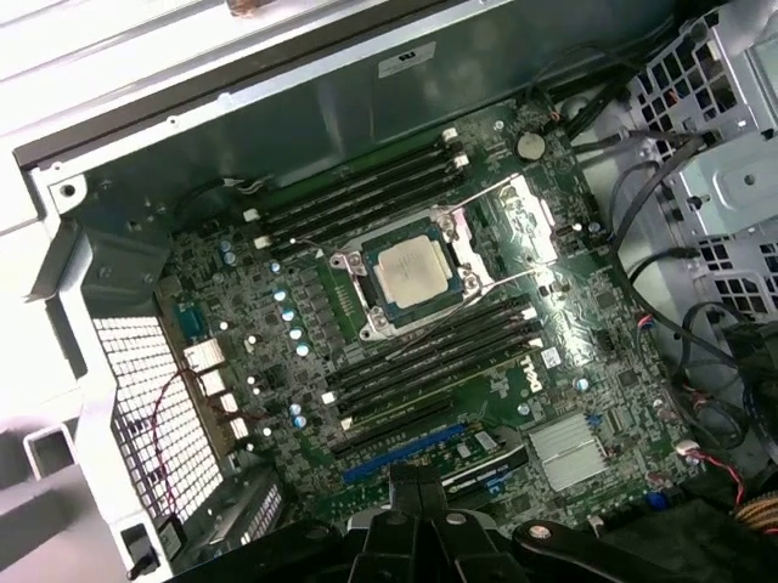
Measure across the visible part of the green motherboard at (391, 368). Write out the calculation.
Physical size ≈ 29.5 cm
Edges: (220, 436), (614, 282)
Apparent size = √((614 - 220)² + (436 - 282)²) = 423 px
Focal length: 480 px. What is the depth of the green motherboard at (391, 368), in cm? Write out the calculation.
Depth = focal length · physical size / apparent size = 480 · 29.5 / 423 = 33.5 cm
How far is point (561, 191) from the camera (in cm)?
34.8
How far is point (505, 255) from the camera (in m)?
0.346
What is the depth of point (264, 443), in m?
0.336
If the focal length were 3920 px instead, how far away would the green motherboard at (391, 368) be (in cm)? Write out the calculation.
Depth = focal length · physical size / apparent size = 3920 · 29.5 / 423 = 273.4 cm
